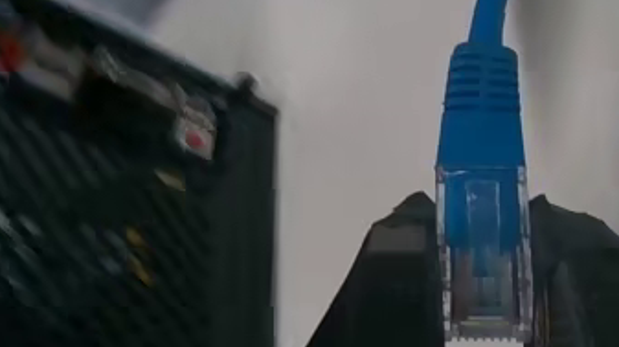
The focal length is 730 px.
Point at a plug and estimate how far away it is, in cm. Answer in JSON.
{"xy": [483, 219], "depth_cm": 9.2}
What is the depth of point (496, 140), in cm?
9.8
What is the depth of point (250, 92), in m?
0.34
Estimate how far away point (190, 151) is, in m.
0.30
